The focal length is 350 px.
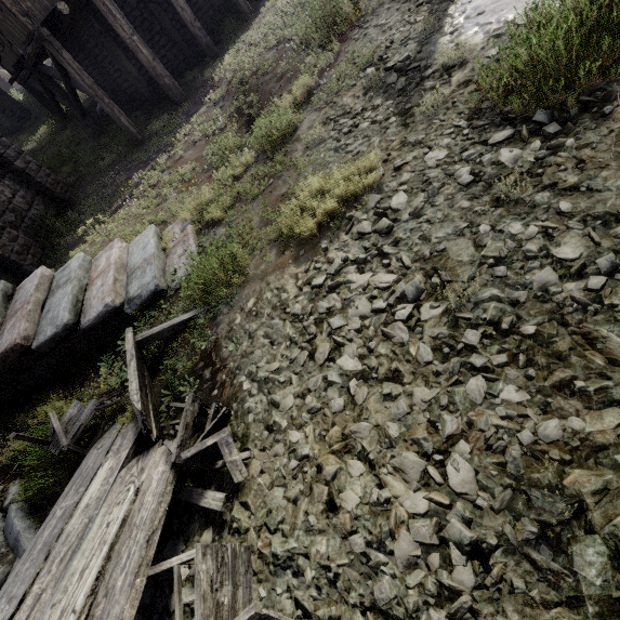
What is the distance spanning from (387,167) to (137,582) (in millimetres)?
4955

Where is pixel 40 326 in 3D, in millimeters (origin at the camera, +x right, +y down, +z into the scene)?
(-4679, 288, 6173)

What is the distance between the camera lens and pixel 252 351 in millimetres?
4174

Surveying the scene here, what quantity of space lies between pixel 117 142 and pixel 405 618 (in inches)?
658

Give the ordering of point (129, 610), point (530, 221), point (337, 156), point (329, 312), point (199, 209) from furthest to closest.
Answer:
point (199, 209) → point (337, 156) → point (329, 312) → point (530, 221) → point (129, 610)

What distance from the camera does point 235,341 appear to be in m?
4.42

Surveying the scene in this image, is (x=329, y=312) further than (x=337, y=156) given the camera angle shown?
No

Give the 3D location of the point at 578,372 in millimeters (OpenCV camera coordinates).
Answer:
(1828, 428, 2295)

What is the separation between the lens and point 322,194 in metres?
5.01

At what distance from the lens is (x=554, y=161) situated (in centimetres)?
324

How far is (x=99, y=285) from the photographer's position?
6516 millimetres

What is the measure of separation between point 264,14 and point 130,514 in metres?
17.1

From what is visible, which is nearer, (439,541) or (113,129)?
(439,541)

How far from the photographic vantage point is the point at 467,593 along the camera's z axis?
2.03m

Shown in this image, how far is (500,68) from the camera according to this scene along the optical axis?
393 cm

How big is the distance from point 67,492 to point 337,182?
4887 millimetres

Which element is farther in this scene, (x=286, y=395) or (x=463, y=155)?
(x=463, y=155)

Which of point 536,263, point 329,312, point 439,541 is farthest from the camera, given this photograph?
point 329,312

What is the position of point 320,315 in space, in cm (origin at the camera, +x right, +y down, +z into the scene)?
(13, 6, 387)

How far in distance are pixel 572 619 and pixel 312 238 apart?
13.5 ft

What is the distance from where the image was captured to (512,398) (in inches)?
94.7

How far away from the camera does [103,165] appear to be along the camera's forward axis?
13.9m

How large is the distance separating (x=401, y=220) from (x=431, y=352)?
172 centimetres
